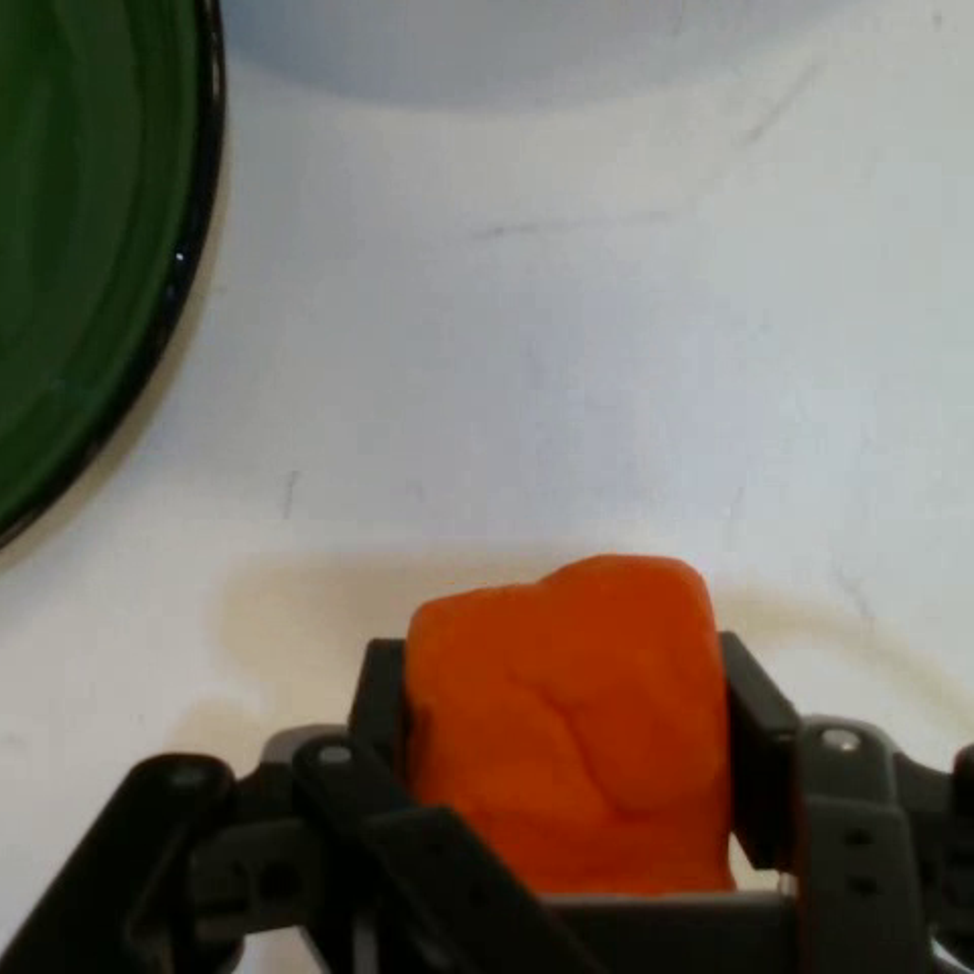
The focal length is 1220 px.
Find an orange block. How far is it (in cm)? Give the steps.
Pixel: (565, 694)
Opposite edges: (412, 735), (725, 721)
Size in the image = √((725 − 412)² + (735 − 721)²) = 313 px
True size ≈ 3.9 cm
Depth = focal length × true size ÷ size in the image = 1220 × 3.9 ÷ 313 = 15.2 cm
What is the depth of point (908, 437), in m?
0.244
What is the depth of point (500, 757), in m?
0.156
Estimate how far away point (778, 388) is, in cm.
24.9
